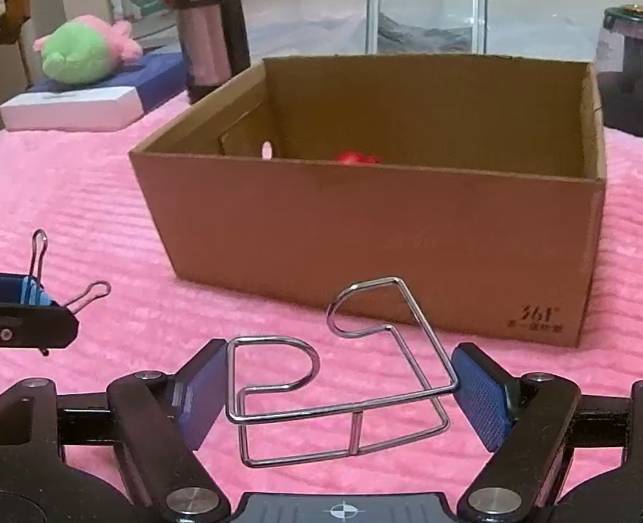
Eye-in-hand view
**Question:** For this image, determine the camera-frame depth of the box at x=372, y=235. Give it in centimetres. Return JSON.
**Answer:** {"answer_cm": 32.1}

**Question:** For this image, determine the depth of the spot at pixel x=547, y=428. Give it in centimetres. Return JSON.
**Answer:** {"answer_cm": 7.5}

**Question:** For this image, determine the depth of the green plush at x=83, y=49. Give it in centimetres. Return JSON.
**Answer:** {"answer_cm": 82.2}

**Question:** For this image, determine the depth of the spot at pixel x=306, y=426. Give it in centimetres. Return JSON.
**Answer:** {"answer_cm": 30.5}

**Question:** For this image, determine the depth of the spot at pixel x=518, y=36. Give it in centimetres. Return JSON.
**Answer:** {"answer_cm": 101.1}

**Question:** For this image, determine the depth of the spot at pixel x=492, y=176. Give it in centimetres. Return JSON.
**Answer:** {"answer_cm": 26.0}

